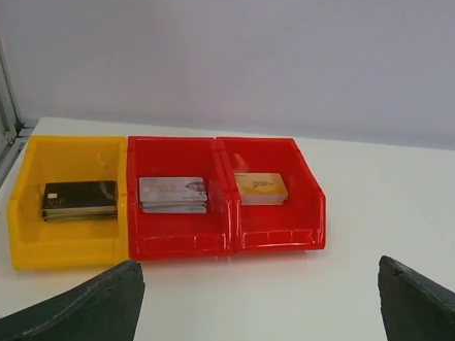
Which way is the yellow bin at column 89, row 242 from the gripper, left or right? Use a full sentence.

The lateral correction needed for the yellow bin is to the left.

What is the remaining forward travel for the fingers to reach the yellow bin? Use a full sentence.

In the pointing direction, the distance still to close between the jaws and the yellow bin is 185 mm.

